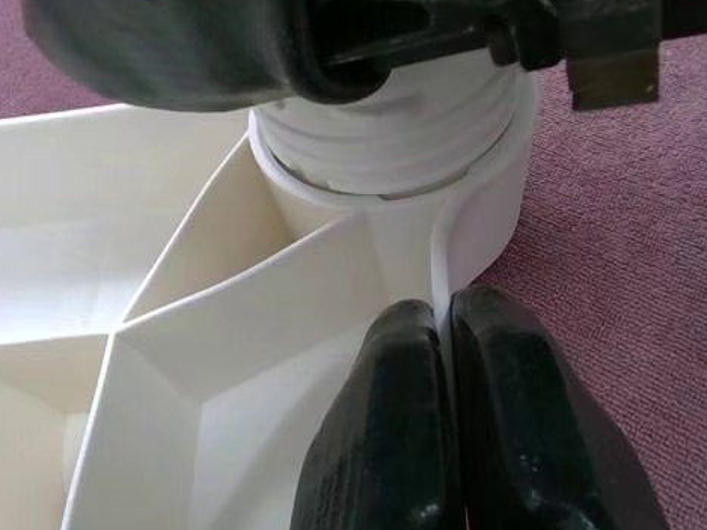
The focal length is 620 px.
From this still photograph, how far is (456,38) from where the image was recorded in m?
0.071

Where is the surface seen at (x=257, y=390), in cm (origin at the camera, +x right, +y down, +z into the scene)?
(-2.2, 2.9, 14.7)

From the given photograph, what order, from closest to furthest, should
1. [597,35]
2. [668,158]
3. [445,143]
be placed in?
1. [597,35]
2. [445,143]
3. [668,158]

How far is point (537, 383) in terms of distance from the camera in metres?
0.065

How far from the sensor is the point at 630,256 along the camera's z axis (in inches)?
5.54

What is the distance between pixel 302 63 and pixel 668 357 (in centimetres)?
10.3

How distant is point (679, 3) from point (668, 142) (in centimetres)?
10.1

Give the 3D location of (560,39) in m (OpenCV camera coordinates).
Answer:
(0.022, -0.024, 0.065)

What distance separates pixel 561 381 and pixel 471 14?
4.2 cm

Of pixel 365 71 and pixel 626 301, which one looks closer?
pixel 365 71

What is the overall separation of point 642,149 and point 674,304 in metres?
0.045

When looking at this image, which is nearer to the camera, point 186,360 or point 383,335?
point 383,335

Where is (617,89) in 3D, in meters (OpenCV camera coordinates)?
(0.029, -0.019, 0.066)

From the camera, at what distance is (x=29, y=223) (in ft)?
0.644

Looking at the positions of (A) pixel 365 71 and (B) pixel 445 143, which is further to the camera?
(B) pixel 445 143

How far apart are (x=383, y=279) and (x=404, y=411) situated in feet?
0.225

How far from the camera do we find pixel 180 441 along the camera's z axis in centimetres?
14.1

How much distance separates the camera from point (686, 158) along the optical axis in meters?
0.151

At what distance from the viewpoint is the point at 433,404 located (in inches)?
2.54

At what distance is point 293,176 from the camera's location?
4.77 inches

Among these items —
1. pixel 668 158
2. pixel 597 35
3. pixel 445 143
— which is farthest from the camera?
pixel 668 158

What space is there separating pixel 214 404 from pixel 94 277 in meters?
0.062

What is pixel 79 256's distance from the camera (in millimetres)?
189
